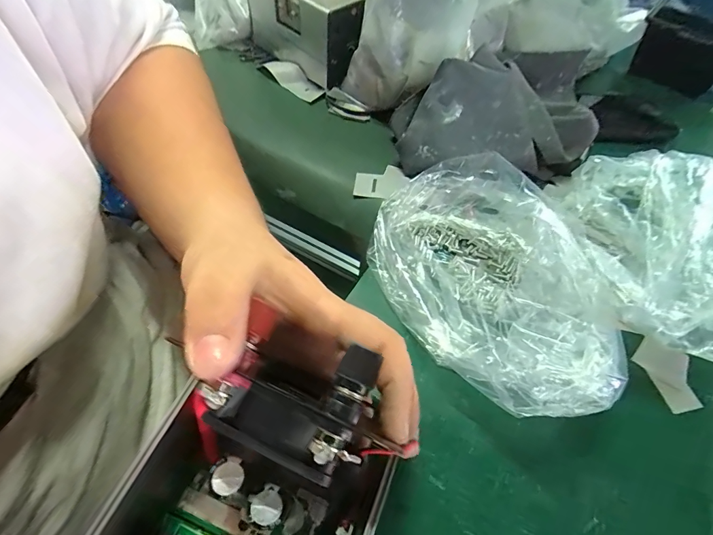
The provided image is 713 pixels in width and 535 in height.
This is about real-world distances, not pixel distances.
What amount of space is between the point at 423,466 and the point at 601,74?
0.554 m

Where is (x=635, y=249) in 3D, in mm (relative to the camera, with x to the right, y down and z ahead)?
(231, -15, 327)

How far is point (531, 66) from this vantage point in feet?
1.339

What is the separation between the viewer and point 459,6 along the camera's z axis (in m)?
0.321

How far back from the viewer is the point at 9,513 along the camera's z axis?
0.682ft

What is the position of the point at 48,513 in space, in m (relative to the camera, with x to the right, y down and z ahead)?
(-0.177, 0.141, 0.227)

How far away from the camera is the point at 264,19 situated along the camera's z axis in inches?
16.69

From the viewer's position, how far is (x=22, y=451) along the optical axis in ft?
0.717

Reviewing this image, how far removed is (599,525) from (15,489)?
1.036 feet

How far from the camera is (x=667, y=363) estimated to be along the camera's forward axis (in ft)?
0.896

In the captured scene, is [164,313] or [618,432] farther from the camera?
[164,313]

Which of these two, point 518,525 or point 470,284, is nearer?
point 518,525

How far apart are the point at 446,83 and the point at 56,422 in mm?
373

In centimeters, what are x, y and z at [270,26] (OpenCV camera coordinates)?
(-9.3, -25.9, 42.5)

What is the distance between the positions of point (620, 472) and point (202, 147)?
32.9 cm

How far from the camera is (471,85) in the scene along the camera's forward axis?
1.065 ft

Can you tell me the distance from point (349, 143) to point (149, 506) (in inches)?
12.39

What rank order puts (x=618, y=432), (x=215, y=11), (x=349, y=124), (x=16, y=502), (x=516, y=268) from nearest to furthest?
(x=16, y=502) < (x=618, y=432) < (x=516, y=268) < (x=349, y=124) < (x=215, y=11)

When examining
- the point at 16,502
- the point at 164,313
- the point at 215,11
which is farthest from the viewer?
the point at 215,11

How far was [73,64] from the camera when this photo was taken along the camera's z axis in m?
0.215

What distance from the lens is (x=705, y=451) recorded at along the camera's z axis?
245 mm

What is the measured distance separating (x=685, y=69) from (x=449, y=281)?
449mm

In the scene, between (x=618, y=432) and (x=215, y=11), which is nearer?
(x=618, y=432)
